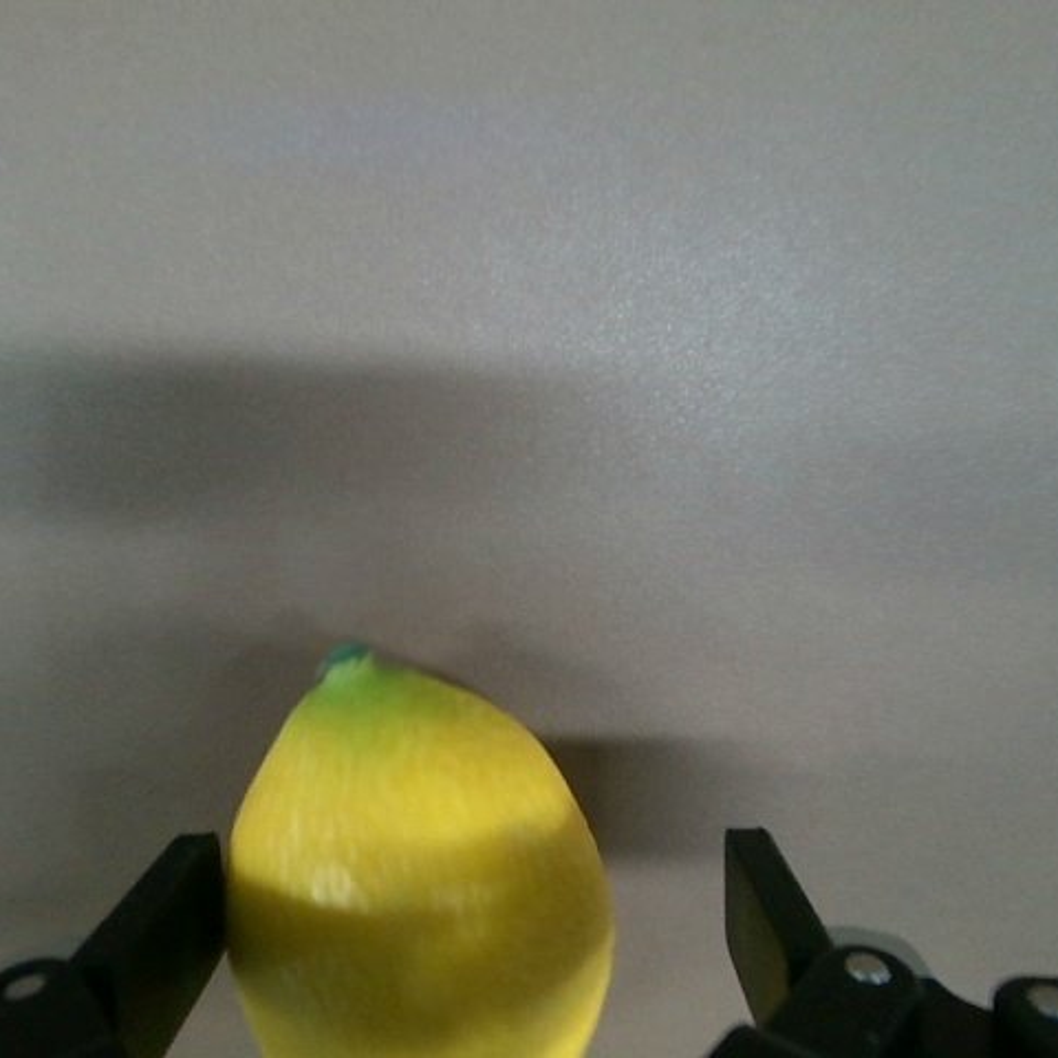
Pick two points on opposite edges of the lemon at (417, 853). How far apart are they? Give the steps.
Real size ~ 6.1 cm
Edges: (230, 853), (596, 853)
Size in pixels = 596 - 230 = 366 px
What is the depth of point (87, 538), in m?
0.155
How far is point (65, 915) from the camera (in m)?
0.167
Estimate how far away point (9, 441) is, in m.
0.152
